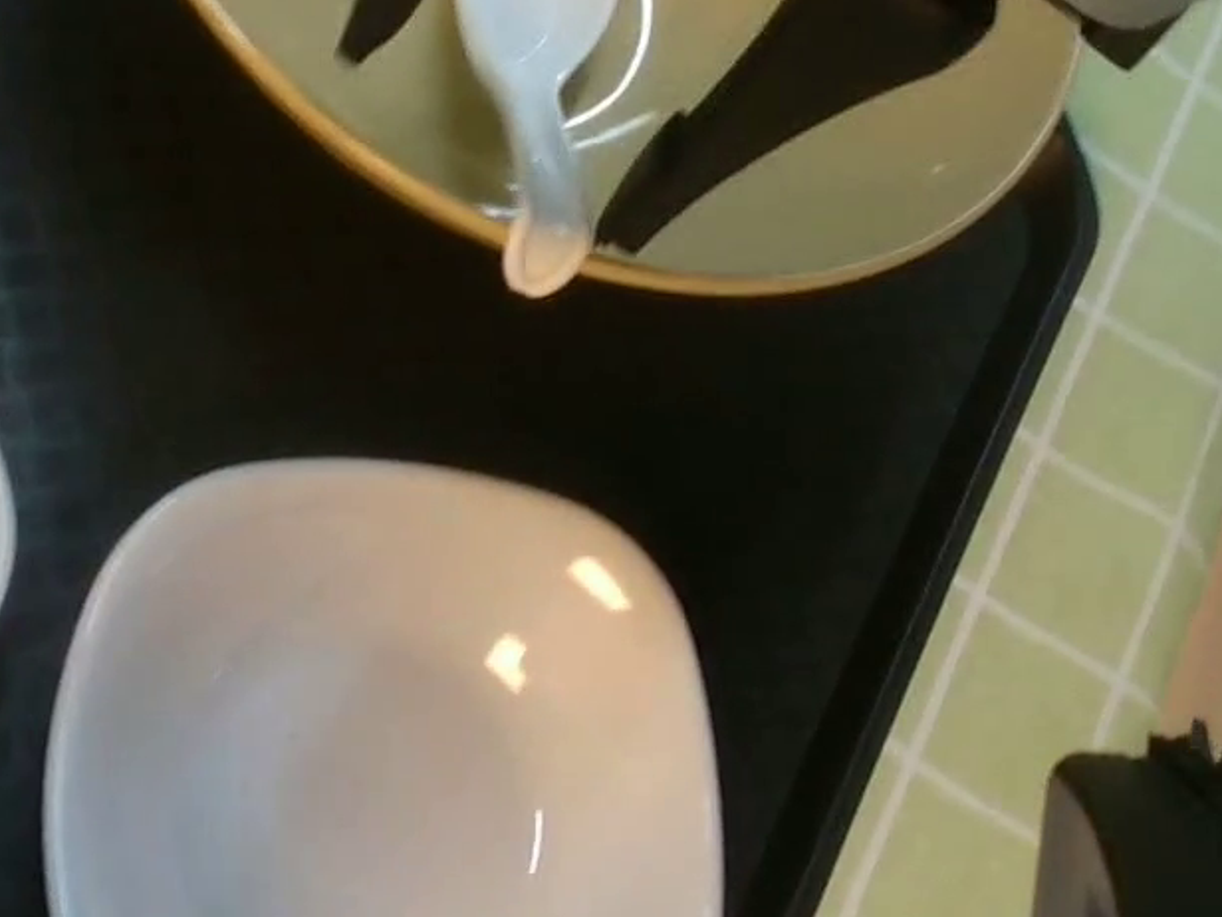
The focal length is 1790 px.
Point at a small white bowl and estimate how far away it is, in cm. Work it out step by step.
Position in the image: (379, 832)
Opposite edges: (46, 793), (717, 793)
Size in the image = 717 - 46 = 671 px
Physical size: about 12.7 cm
Distance = focal length * physical size / size in the image = 1790 * 12.7 / 671 = 33.9 cm
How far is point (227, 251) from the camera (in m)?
0.384
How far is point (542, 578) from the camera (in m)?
0.363
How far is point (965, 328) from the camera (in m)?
0.452
